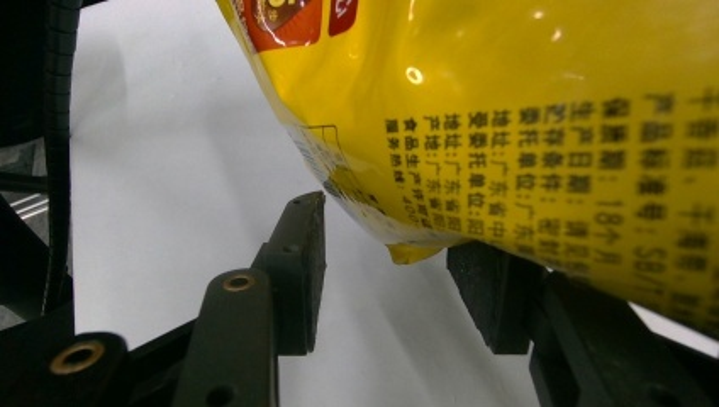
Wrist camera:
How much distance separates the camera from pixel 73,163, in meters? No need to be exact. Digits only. 0.19
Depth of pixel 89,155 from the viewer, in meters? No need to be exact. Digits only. 0.19
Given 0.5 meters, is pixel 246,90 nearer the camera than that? Yes.
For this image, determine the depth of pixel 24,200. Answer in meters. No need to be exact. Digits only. 1.04
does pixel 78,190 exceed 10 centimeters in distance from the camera Yes.
